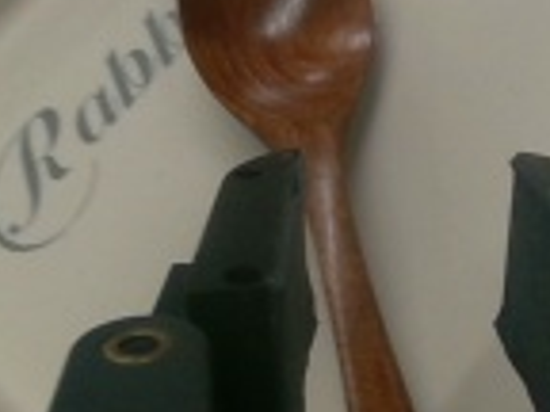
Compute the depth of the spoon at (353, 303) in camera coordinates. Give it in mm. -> ~147 mm
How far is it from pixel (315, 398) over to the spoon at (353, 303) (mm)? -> ~19 mm
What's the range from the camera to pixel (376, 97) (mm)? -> ~174 mm
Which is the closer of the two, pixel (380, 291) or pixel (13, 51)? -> Pixel (380, 291)
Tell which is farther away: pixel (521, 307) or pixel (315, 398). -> Pixel (315, 398)
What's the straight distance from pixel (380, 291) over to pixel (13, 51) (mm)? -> ~120 mm
